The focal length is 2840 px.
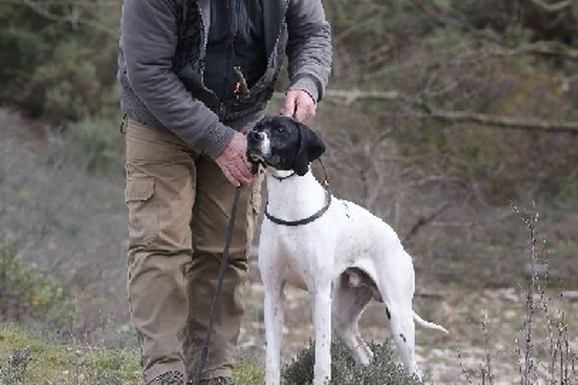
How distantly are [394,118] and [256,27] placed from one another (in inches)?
699

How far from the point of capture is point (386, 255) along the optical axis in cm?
1238

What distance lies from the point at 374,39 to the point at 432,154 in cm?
450

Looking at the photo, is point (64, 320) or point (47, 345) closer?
point (47, 345)

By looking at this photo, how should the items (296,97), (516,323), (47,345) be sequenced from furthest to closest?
1. (516,323)
2. (47,345)
3. (296,97)

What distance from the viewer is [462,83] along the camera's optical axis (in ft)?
103

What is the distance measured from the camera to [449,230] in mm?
28738

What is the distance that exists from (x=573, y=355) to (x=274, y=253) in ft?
5.09

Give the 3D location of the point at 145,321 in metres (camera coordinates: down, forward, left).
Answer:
(0.55, 12.00, 0.61)

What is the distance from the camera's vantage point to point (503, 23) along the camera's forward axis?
35.7m

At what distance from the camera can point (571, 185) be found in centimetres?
3215

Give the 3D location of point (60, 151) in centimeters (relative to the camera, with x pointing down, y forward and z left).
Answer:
(-51, 3516, 283)

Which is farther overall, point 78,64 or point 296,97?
point 78,64

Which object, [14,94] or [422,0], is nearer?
[422,0]

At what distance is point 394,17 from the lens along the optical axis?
3335cm

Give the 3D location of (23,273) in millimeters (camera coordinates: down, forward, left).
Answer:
(535, 18796, 1757)

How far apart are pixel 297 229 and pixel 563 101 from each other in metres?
21.1

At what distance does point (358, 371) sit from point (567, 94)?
2130cm

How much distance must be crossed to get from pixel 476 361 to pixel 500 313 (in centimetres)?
398

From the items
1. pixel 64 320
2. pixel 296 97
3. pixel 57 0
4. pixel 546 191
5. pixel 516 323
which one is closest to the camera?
pixel 296 97

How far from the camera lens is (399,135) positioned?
29804 mm

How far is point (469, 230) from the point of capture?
93.4 feet

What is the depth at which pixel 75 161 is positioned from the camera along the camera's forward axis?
35.9 meters
